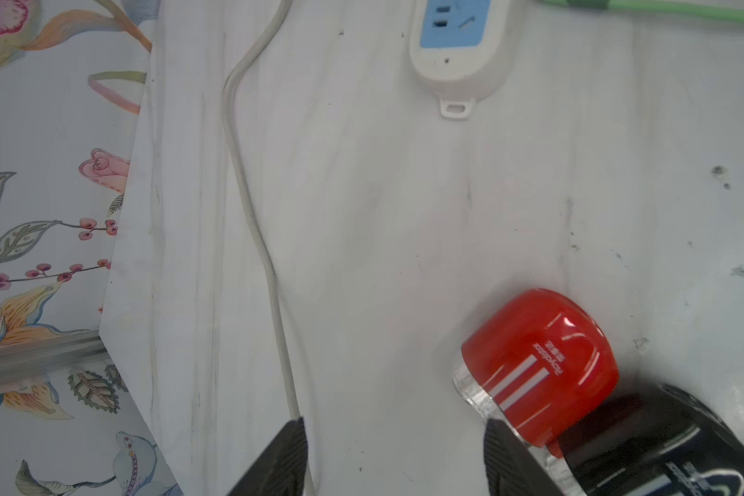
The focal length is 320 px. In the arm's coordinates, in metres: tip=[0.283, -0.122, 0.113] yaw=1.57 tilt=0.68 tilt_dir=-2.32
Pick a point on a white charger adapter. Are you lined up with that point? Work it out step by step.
White charger adapter: pixel (465, 27)
Going straight down, the gripper lands at: (470, 366)
Error right in the image ~ -0.002 m
Error up in the image ~ 0.153 m
Image right, in the arm's axes = (cos(yaw), sin(yaw)) = (cos(1.57), sin(1.57)) = (0.001, 1.000)
Image up, in the arm's axes = (-sin(yaw), cos(yaw)) = (-1.000, 0.001)
Move = error right * image right + error up * image up = -0.002 * (0.001, 1.000) + 0.153 * (-1.000, 0.001) = (-0.153, -0.002) m
New position = tip + move = (0.283, -0.122) + (-0.153, -0.002) = (0.130, -0.124) m
Length of the move = sqrt((-0.153)**2 + (-0.002)**2) = 0.153 m
Lined up (within 0.02 m)? 0.153 >= 0.02, so no
